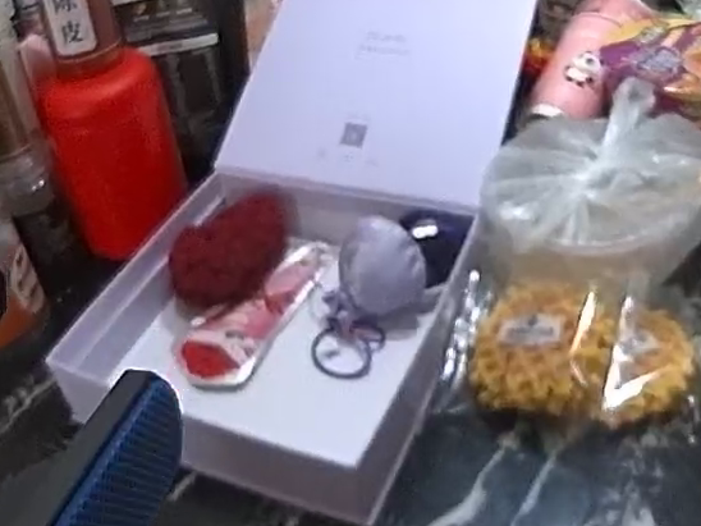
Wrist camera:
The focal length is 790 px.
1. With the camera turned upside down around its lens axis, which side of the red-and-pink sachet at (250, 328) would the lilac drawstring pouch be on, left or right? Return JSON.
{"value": "left"}
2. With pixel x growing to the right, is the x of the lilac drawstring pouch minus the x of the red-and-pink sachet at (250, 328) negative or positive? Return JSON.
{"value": "positive"}
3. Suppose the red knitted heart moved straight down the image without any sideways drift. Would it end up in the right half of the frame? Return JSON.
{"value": "no"}
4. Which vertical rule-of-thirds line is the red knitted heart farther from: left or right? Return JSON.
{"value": "right"}
